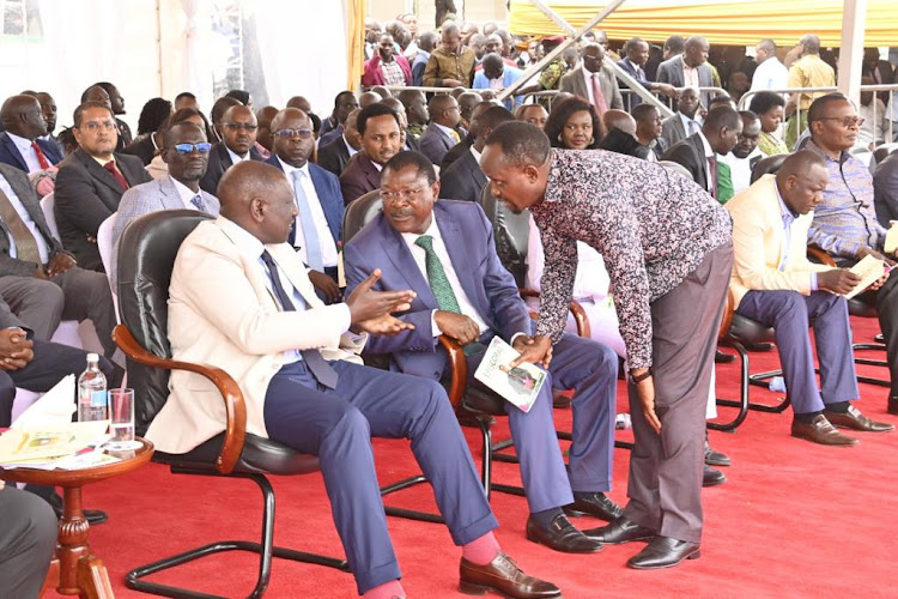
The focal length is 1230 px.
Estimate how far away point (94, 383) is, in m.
3.283
